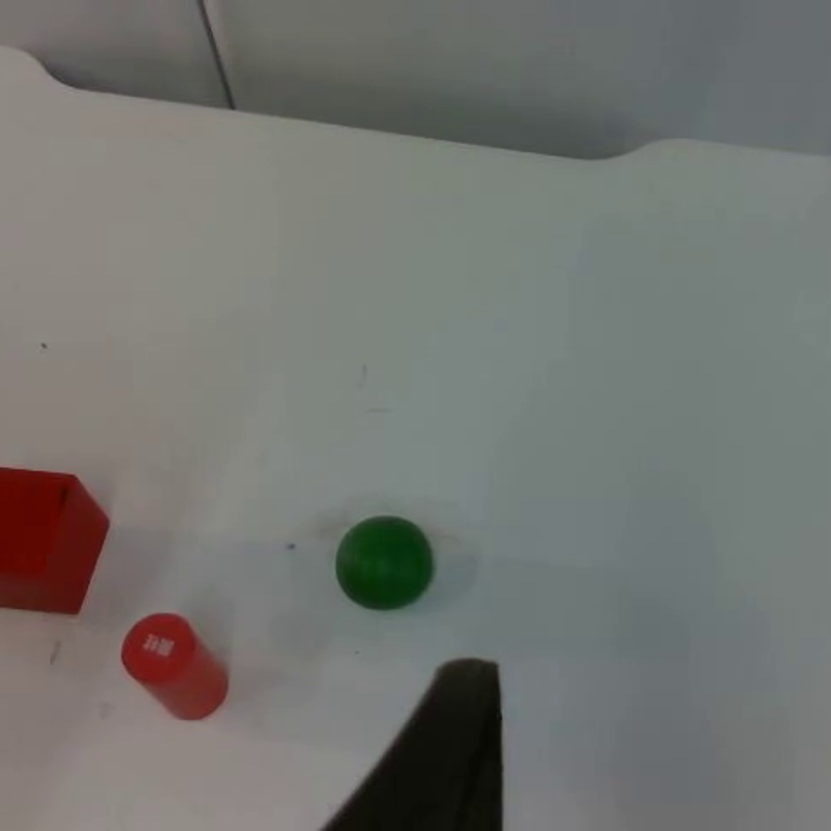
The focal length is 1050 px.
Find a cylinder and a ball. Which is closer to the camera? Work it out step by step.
Cylinder: pixel (173, 667), depth ≈ 42.4 cm
Ball: pixel (385, 563), depth ≈ 47.6 cm
Depths: 42.4 < 47.6
Closer to the camera: cylinder
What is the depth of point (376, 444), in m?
0.550
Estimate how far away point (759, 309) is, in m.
0.603
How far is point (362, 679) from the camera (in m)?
0.484
